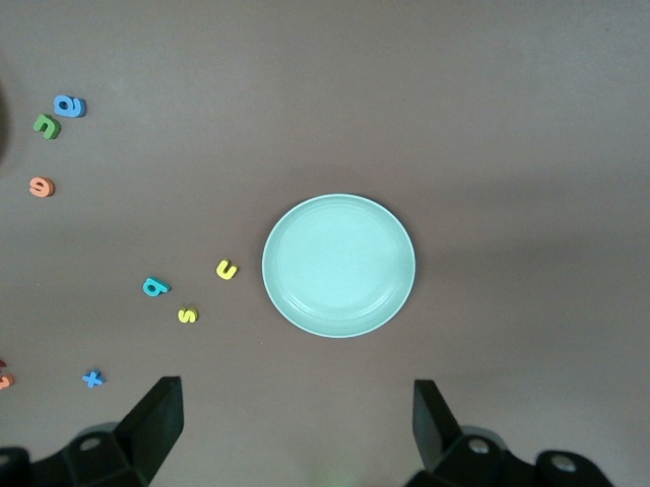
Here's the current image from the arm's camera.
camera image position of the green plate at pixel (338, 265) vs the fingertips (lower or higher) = higher
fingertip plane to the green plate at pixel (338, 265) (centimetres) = 37
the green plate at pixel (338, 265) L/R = right
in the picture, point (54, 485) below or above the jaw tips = below
